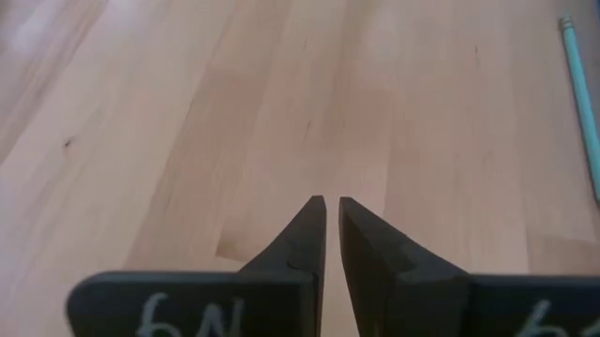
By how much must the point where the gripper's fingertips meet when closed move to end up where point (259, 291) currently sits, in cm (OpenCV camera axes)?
(-1.5, -0.4, -7.5)

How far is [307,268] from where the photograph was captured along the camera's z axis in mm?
60

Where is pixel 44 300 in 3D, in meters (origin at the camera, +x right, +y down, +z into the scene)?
(-0.130, 0.069, 0.153)

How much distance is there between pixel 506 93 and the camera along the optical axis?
0.243 m

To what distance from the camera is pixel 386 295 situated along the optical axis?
0.061 m

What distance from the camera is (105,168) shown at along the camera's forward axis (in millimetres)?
184

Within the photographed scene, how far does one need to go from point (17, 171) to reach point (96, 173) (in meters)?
0.044

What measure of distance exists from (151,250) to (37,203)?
72 millimetres

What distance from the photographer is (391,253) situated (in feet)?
0.216

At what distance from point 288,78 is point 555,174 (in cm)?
20.6

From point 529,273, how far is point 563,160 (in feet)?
0.315

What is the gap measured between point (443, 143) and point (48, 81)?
0.913 feet

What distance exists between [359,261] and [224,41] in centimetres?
21.1

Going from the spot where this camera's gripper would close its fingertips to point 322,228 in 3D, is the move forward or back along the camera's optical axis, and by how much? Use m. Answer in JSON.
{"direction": "back", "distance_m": 0.029}

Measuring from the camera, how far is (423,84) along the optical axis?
23.7 cm

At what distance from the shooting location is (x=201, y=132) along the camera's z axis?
0.659 ft

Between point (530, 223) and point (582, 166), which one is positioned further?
point (582, 166)

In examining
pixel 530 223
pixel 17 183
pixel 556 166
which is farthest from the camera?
pixel 556 166

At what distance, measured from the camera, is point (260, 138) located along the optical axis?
204mm

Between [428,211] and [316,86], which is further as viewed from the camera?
[316,86]

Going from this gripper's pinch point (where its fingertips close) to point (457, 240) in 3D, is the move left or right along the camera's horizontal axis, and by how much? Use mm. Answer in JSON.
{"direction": "right", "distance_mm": 88}

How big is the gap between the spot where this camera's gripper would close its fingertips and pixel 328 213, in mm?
79

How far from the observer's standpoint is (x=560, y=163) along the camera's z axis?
8.67 inches

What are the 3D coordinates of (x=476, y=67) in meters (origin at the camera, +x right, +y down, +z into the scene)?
(0.148, -0.082, 0.251)

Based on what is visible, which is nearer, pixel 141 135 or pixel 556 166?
pixel 141 135

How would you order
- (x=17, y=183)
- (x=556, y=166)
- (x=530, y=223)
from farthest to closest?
1. (x=556, y=166)
2. (x=530, y=223)
3. (x=17, y=183)

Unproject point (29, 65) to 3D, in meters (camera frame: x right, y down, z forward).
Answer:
(-0.187, -0.070, 0.208)
